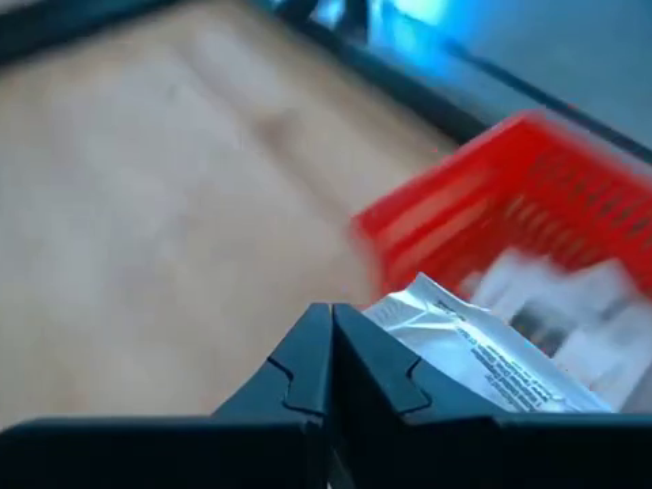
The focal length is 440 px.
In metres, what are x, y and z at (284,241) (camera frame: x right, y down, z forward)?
(-0.022, -0.002, 0.229)

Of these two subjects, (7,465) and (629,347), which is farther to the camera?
(629,347)

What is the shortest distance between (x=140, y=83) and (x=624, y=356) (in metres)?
0.32

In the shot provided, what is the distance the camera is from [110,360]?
19.0 cm

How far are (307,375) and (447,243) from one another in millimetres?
157

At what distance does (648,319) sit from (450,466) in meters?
0.18

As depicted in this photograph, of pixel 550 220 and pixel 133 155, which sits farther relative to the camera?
pixel 133 155

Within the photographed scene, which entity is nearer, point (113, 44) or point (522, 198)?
point (522, 198)

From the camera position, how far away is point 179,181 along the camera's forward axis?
0.836 feet

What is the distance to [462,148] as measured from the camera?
0.617ft

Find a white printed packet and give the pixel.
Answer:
(489,360)

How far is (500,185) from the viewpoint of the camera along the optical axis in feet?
0.71

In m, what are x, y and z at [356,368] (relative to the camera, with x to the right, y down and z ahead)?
(0.005, 0.022, 0.078)

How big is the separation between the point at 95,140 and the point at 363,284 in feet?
0.65

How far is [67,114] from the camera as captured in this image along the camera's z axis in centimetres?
29.0

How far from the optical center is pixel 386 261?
186mm

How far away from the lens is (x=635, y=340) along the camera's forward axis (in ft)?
0.58

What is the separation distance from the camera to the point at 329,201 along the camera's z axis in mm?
245
